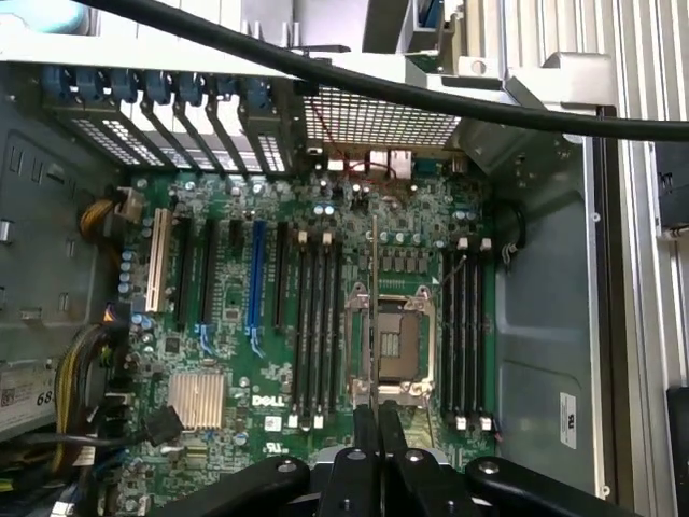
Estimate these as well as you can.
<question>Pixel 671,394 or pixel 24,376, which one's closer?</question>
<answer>Pixel 24,376.</answer>
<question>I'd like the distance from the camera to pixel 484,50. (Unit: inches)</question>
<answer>16.7 inches.</answer>
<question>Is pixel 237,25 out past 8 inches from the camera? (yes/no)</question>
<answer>Yes.</answer>
